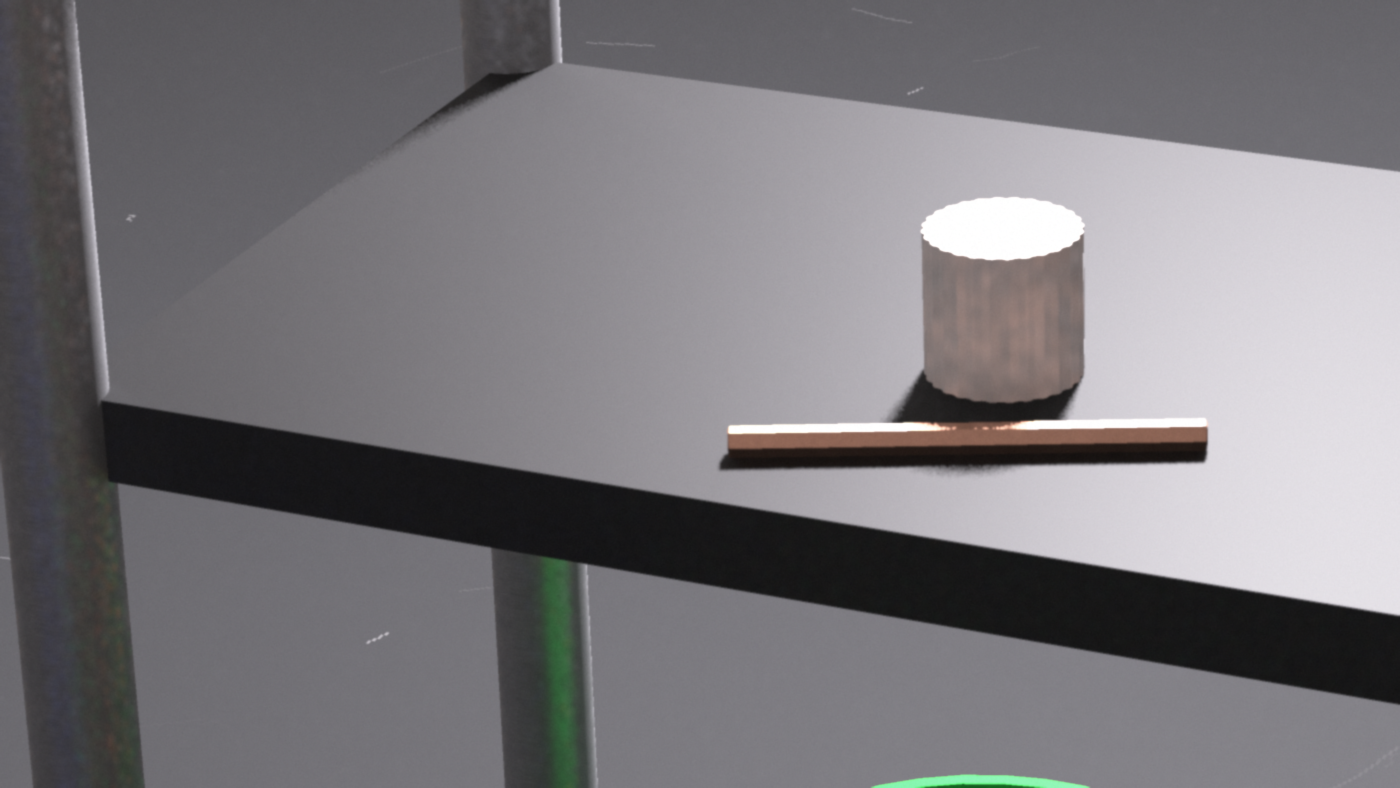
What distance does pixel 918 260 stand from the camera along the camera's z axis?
89.2 centimetres

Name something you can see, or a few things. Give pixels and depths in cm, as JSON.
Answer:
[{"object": "cap", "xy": [1003, 299], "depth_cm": 82.9}]

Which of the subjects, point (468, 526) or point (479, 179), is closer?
point (468, 526)

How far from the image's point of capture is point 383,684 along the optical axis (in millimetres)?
1237

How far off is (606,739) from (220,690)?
9.8cm

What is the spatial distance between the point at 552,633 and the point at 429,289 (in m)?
0.159

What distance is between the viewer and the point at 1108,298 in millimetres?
874

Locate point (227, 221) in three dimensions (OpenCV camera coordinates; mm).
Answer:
(-138, -50, 1511)

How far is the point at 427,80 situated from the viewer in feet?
5.290

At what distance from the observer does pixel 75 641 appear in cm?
86.2

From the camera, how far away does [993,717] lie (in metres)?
1.210

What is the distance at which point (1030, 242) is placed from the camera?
2.729 feet

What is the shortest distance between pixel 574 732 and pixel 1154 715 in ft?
0.692

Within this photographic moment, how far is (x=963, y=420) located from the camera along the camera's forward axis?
83.0 cm

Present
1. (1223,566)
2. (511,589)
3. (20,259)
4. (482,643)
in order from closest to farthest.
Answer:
(1223,566) < (20,259) < (511,589) < (482,643)

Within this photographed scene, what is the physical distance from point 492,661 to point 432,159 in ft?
1.050

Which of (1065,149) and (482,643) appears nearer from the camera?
(1065,149)

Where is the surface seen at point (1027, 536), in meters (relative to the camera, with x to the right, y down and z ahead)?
(0.050, 0.022, 0.790)
